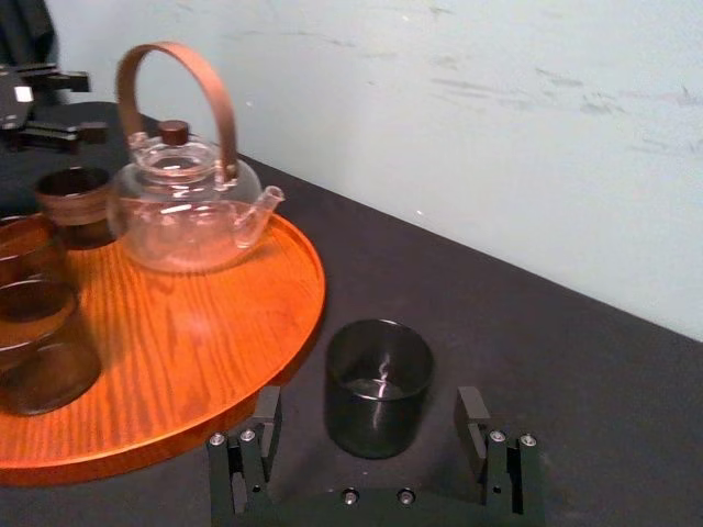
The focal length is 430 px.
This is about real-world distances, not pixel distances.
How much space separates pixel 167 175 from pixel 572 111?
0.353 metres

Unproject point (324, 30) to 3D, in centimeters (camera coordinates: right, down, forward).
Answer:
(-3.3, -27.2, 48.7)

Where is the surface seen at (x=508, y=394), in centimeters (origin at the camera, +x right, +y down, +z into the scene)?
(11.2, 9.1, 31.3)

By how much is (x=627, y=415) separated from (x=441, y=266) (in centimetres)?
20.6

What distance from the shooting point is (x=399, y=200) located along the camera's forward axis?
0.528 meters

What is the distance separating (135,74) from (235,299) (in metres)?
0.214

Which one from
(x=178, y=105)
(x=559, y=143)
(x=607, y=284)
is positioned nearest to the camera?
(x=559, y=143)

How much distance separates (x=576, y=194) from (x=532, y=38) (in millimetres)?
144

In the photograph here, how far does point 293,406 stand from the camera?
11.53 inches

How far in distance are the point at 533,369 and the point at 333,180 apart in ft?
1.170

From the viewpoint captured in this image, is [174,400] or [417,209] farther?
[417,209]

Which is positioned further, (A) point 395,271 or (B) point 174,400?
(A) point 395,271

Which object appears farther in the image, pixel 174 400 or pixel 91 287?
pixel 91 287

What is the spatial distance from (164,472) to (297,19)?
1.595ft

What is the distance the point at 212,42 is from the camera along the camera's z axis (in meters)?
0.605

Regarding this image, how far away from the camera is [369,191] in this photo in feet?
1.803

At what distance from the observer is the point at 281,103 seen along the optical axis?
575 millimetres

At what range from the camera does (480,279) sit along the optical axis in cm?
43.0

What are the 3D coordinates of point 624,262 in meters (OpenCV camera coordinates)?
(0.254, -0.007, 0.403)

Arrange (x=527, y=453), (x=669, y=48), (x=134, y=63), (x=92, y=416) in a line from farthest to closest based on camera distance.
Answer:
(x=134, y=63) > (x=669, y=48) > (x=92, y=416) > (x=527, y=453)

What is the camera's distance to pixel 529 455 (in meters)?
0.146

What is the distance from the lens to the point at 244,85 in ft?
1.981

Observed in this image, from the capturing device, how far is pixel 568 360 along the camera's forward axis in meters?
0.345
